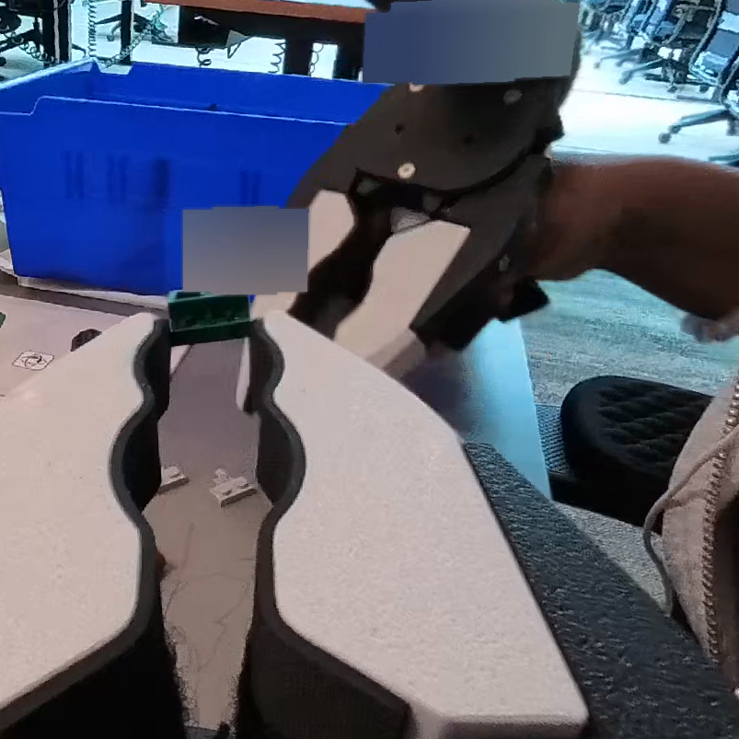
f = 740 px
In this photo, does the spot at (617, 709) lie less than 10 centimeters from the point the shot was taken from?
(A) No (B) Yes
B

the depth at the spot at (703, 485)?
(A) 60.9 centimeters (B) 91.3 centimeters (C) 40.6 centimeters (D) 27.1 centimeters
D

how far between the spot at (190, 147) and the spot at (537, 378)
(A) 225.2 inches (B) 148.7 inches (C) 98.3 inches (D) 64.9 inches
D

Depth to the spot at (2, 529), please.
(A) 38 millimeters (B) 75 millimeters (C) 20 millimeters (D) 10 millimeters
B

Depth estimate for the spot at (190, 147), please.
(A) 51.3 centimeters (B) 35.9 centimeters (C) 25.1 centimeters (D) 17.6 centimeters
B

